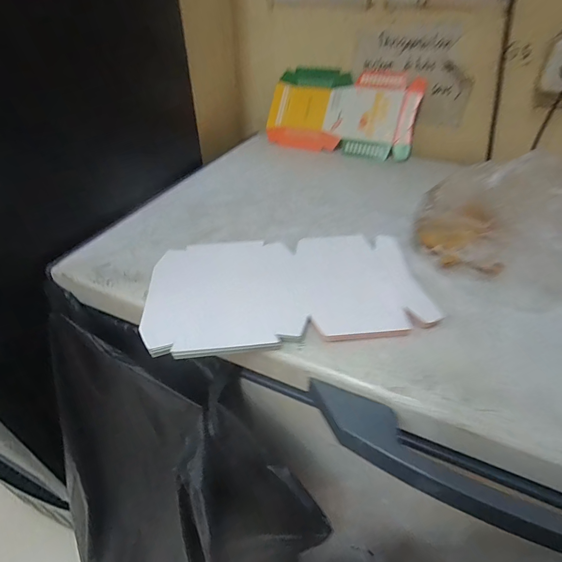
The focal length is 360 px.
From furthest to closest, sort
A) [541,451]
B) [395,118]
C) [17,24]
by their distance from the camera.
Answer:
1. [395,118]
2. [17,24]
3. [541,451]

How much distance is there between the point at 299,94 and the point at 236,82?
0.17 metres

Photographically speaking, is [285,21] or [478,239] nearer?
[478,239]

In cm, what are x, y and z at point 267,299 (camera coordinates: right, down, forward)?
(-1.6, 2.2, 42.4)

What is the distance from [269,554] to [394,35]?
879mm

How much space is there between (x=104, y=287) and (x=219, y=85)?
655 millimetres

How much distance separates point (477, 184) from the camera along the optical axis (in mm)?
466

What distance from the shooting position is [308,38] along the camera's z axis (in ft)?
2.58

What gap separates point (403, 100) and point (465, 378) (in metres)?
0.63

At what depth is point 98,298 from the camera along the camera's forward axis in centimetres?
47.0

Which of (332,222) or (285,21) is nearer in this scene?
(332,222)

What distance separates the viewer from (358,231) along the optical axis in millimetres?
523

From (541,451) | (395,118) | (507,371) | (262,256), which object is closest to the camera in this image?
(541,451)

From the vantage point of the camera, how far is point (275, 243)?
49.5 centimetres

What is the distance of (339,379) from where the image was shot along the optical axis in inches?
14.10

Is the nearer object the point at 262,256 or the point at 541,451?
the point at 541,451

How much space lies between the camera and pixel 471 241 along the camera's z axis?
0.44 m

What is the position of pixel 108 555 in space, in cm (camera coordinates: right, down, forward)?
(-28.3, 45.0, 58.8)

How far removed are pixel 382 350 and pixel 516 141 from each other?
614 mm

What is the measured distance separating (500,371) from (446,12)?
2.195 feet

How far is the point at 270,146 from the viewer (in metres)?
0.81

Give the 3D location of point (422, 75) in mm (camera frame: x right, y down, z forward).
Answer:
(288, -417, 730)

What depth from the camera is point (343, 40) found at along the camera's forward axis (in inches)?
29.93
